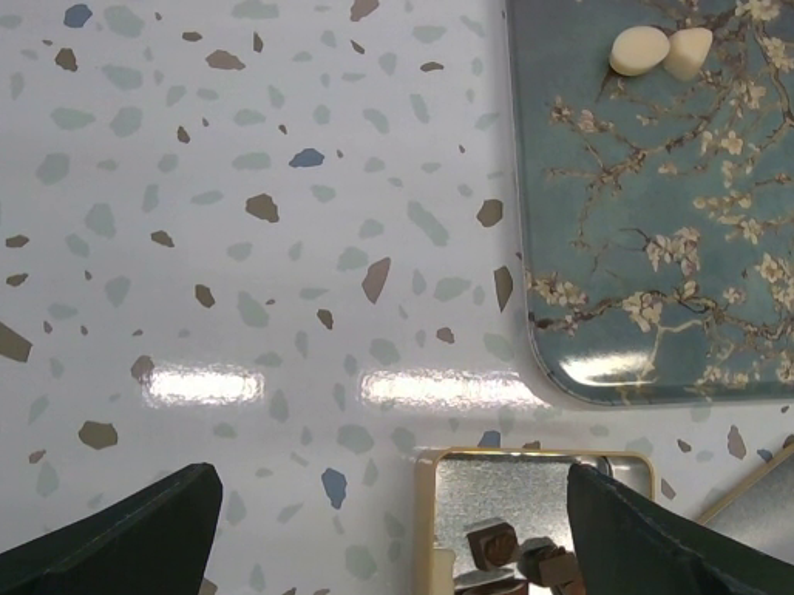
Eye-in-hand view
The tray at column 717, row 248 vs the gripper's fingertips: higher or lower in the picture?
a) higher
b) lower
a
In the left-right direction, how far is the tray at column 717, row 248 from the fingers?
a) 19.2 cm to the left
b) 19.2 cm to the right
b
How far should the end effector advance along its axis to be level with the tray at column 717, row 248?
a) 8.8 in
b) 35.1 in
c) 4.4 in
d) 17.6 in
a
